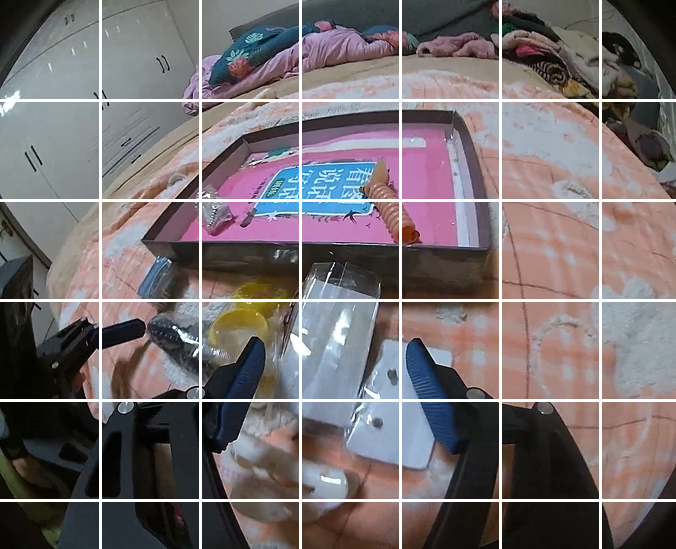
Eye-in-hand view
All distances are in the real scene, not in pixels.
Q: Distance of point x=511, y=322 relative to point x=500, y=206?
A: Just about 10.0 cm.
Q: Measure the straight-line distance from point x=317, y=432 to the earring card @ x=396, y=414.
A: Around 4.4 cm, point to point.
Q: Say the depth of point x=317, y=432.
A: Approximately 12.1 cm.
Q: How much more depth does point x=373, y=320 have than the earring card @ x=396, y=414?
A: About 2.4 cm.
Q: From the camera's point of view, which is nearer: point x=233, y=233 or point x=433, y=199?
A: It's point x=433, y=199.
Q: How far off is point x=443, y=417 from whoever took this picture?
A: It's roughly 7.1 cm from the lens.
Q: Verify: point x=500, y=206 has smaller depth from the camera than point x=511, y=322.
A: No
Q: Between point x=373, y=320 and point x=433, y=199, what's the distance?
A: Best guess: 12.2 cm.
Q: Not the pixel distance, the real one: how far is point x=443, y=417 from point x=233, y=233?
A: Close to 22.9 cm.
